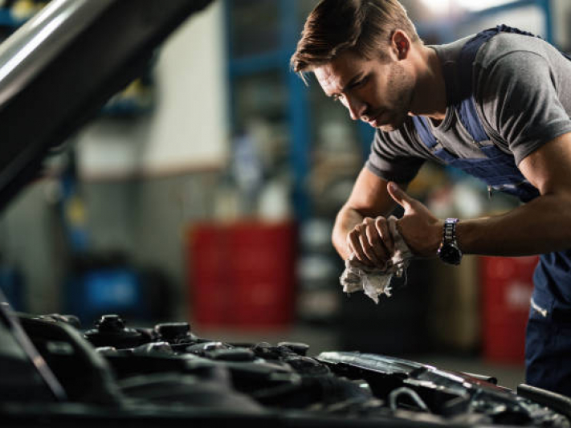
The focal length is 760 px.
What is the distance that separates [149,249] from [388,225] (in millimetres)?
8515

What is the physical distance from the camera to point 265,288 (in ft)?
23.5

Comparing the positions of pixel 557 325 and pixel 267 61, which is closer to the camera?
pixel 557 325

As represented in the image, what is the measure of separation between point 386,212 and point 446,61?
514 mm

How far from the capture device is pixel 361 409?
3.33ft

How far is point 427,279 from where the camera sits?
5.39 meters

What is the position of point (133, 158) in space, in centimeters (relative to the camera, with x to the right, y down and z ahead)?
(-202, -74, 1015)

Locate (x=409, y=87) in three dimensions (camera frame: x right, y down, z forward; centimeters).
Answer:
(27, -27, 163)

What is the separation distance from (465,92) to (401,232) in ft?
1.12

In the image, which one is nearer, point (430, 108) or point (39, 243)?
point (430, 108)

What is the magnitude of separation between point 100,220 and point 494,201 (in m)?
5.95

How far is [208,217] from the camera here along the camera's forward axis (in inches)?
348

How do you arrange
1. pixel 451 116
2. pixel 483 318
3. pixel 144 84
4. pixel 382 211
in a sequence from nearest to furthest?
pixel 451 116
pixel 382 211
pixel 483 318
pixel 144 84

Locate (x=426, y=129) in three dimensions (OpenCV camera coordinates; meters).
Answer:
(0.33, -0.20, 1.78)

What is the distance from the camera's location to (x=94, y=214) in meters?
10.1

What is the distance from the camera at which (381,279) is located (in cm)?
163

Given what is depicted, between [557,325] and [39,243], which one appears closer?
[557,325]

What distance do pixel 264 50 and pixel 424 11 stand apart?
2534mm

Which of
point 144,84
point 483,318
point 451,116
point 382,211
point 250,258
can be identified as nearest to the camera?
point 451,116

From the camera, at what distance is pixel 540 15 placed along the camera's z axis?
5728 millimetres

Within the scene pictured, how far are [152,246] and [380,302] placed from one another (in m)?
5.16

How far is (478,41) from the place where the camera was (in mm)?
1596

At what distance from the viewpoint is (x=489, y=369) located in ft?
16.1
